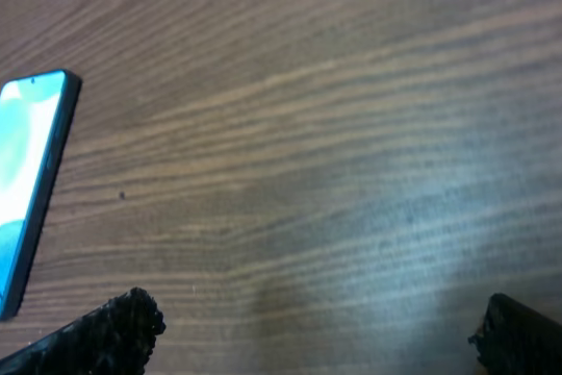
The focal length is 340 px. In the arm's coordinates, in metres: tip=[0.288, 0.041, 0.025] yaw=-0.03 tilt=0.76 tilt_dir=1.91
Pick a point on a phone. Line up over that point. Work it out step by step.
Phone: pixel (35, 105)
Going straight down, the gripper lands at: (353, 301)
Offset right in the image ≈ -0.216 m
Offset up in the image ≈ 0.118 m
Image right, in the arm's axes = (cos(yaw), sin(yaw)) = (cos(-0.03), sin(-0.03)) = (1.000, -0.030)
Image up, in the arm's axes = (-sin(yaw), cos(yaw)) = (0.030, 1.000)
Move = offset right × image right + offset up × image up = -0.216 × (1.000, -0.030) + 0.118 × (0.030, 1.000) = (-0.212, 0.124) m
Target = tip + move = (0.288, 0.041) + (-0.212, 0.124) = (0.076, 0.165) m
Length of the move = √((-0.212)² + 0.124²) = 0.246 m
Lined up to begin with (within 0.02 m)? 0.246 ≥ 0.02, so no
